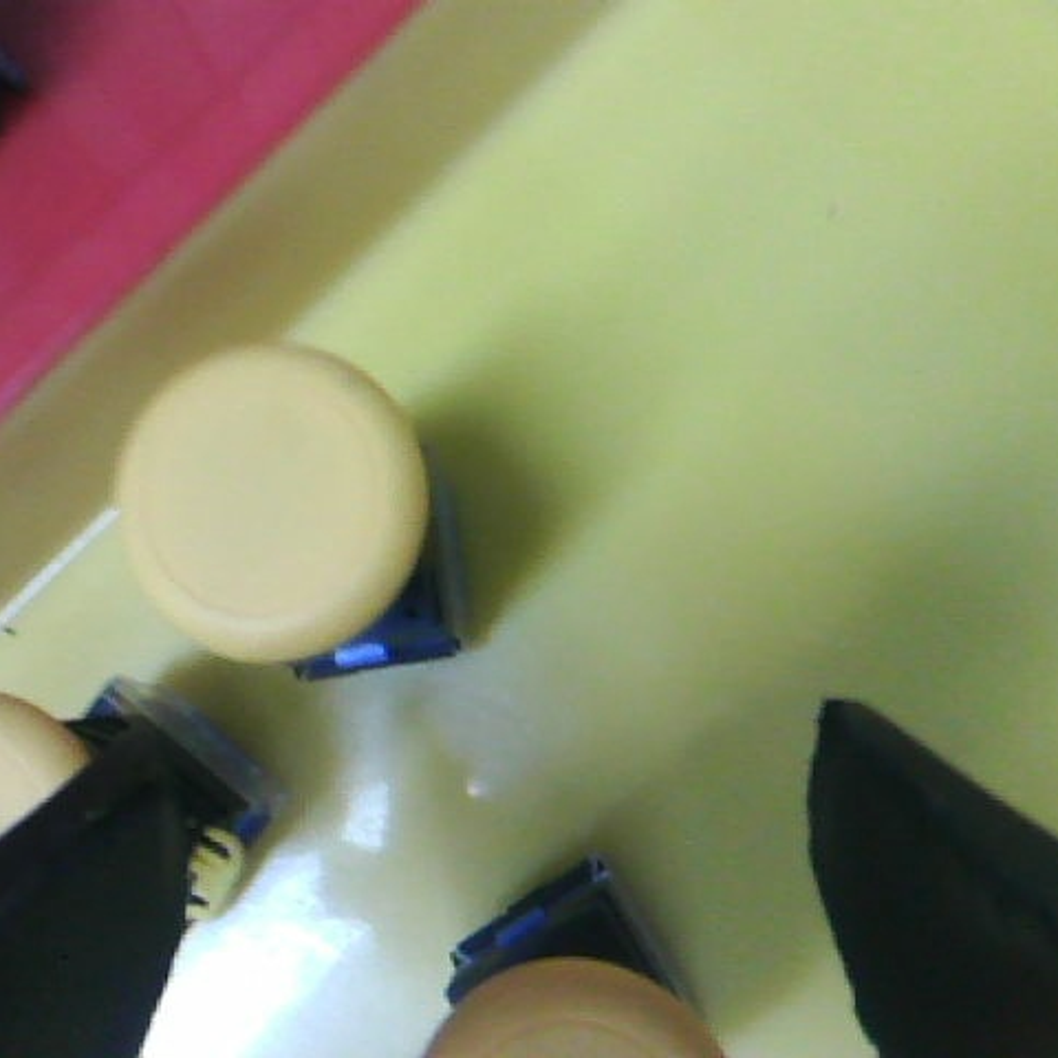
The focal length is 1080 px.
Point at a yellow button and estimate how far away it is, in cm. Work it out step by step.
Position in the image: (274, 479)
Edge pixels: (231, 354), (317, 652)
Size in pixels = sqrt((317 - 231)^2 + (652 - 354)^2) = 310 px
True size: about 3.8 cm
Depth = focal length * true size / size in pixels = 1080 * 3.8 / 310 = 13.2 cm
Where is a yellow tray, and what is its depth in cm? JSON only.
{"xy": [779, 314], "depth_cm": 20.1}
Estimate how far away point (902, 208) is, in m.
0.202
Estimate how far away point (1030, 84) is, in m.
0.202
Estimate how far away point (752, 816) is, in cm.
18.8
